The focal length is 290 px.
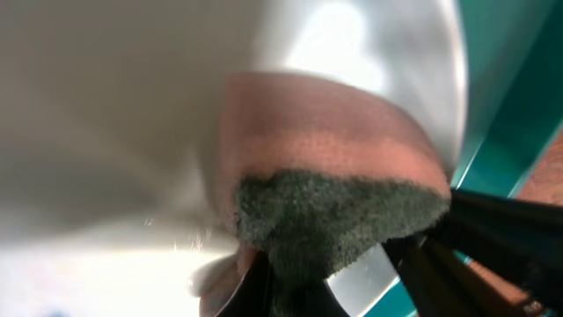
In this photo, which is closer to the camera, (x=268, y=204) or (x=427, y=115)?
(x=268, y=204)

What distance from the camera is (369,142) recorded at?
0.240 ft

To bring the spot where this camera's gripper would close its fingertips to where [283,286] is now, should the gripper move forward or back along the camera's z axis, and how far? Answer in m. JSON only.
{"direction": "back", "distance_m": 0.025}

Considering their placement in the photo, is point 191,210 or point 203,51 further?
point 191,210

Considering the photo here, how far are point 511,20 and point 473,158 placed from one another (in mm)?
52

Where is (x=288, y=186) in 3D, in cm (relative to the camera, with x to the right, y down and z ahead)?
(0.1, 0.6, 6.6)

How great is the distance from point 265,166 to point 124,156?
3.4 centimetres

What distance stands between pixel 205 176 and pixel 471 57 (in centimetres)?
8.4

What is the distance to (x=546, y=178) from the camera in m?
0.152

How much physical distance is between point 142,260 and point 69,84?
5.6 centimetres

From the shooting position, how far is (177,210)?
8.1 centimetres

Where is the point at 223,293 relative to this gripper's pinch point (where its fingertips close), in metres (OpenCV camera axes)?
(-0.020, 0.013, 0.004)

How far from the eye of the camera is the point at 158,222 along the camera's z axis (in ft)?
0.266

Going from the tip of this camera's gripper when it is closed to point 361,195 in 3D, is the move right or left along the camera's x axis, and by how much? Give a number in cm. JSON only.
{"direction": "right", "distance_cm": 2.0}

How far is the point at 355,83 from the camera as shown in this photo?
0.248ft

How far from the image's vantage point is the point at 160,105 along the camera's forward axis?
0.063m

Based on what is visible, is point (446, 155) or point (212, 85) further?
point (446, 155)

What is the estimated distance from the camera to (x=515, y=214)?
0.219 feet

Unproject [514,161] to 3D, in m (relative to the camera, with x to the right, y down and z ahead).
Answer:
(0.085, 0.001, 0.104)

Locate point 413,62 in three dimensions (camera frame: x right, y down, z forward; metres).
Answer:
(0.035, -0.026, 0.077)

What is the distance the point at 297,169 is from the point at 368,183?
1.8cm

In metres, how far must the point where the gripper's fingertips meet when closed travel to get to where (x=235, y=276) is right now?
0.017

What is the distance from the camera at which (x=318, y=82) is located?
0.072 m

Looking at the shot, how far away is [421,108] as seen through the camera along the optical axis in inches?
3.40

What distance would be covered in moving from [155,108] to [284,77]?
3.1 cm
